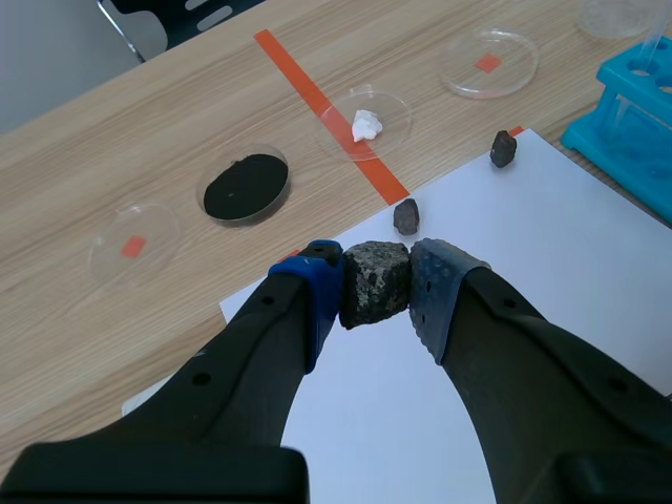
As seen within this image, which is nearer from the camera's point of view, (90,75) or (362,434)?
(362,434)

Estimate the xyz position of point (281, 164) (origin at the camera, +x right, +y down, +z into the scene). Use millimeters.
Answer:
(-53, -88, 380)

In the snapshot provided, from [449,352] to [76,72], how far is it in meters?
1.128

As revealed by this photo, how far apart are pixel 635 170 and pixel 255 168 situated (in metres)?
0.303

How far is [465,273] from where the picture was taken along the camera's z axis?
4.39 inches

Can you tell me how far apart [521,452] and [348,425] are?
18.4cm

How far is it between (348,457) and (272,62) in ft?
1.373

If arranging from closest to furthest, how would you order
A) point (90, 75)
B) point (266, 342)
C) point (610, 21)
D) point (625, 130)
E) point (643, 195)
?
point (266, 342) → point (643, 195) → point (625, 130) → point (610, 21) → point (90, 75)

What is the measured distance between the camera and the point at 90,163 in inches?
17.45

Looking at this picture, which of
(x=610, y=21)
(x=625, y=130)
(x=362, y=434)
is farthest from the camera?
(x=610, y=21)

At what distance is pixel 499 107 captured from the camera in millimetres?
368

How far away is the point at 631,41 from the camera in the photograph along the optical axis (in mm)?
376

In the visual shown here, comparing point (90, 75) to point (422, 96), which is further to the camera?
point (90, 75)

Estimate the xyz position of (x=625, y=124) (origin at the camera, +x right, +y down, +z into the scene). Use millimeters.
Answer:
(213, -101, 305)

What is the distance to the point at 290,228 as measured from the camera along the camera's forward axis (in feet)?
1.137

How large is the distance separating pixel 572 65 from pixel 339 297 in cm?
37.1

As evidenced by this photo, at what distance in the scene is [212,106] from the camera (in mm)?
451

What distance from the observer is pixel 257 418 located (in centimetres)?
8.8

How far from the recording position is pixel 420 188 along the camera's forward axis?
339mm

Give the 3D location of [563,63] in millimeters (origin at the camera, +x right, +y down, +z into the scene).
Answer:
(208, -182, 380)

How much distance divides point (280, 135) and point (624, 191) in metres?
0.296

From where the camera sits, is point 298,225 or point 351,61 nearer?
point 298,225

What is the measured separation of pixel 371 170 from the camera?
0.361 metres
